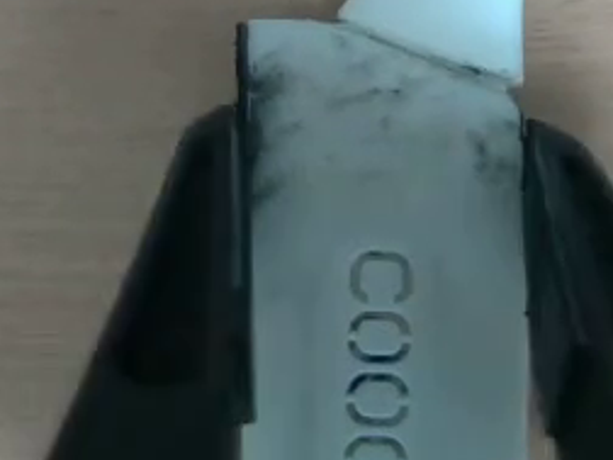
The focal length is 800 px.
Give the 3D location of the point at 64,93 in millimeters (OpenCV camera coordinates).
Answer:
(-45, -26, 148)

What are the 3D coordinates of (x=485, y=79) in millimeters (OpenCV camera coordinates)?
(29, -25, 126)

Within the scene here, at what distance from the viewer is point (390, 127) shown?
120 millimetres

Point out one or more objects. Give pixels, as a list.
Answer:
- knife [392, 312]

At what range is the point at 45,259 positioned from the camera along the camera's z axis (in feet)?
0.48

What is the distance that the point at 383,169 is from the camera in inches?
4.68

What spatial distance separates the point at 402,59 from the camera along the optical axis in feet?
0.40

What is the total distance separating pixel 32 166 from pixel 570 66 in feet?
0.34

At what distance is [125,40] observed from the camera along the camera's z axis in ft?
0.49

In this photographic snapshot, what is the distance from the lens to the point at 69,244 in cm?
14.7

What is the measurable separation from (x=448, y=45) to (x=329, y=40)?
0.02m

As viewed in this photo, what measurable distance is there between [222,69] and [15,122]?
3.9cm

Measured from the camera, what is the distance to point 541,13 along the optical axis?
0.15m

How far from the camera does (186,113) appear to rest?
5.80 inches

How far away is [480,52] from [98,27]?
0.07m
